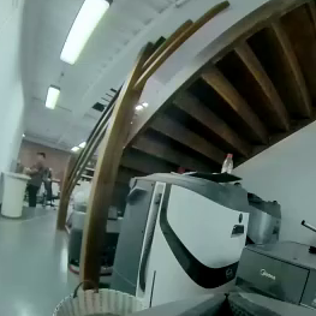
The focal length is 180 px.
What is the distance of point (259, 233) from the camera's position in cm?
114.1

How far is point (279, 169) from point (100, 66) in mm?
2791

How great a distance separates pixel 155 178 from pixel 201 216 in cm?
34.8

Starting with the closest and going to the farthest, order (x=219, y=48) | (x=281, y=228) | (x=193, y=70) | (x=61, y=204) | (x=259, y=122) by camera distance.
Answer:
(x=219, y=48) → (x=193, y=70) → (x=281, y=228) → (x=259, y=122) → (x=61, y=204)

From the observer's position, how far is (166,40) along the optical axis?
1562mm

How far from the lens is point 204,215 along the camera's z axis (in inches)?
29.06

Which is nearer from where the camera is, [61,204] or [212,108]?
[212,108]

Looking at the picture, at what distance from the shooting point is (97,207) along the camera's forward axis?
151.2 centimetres

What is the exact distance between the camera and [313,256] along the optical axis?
0.376 metres

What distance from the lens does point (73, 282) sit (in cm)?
139.8

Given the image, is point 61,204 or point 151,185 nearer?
point 151,185

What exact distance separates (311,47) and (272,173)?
4.150 feet

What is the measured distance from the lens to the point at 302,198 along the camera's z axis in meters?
1.360

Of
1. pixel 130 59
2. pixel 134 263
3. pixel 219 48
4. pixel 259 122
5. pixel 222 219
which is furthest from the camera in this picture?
pixel 130 59

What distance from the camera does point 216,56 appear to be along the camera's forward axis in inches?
43.08

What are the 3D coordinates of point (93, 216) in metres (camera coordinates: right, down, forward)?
(-0.547, 0.452, 1.488)

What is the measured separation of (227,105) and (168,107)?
1.544ft

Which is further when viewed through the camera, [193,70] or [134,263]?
[193,70]

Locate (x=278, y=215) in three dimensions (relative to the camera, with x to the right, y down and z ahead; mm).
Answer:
(983, 456, 1226)

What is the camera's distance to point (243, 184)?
1.916m

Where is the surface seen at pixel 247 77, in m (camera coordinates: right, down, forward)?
(0.604, -0.629, 1.233)

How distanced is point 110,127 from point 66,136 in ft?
11.246

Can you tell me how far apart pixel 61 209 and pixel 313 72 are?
380.8 cm
